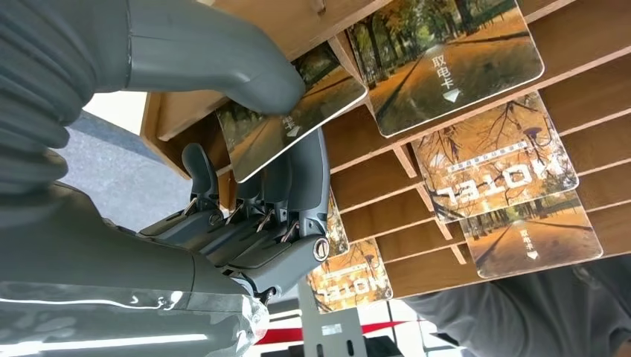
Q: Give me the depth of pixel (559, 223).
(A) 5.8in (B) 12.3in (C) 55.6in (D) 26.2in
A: A
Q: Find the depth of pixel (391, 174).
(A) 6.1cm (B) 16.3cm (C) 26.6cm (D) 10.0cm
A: B
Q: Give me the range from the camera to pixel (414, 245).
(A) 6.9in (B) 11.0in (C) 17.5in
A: A
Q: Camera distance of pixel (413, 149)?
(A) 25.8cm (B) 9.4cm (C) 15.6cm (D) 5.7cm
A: C
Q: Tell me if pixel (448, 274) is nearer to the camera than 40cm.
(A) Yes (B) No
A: A
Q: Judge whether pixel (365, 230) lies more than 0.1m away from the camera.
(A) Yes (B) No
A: A
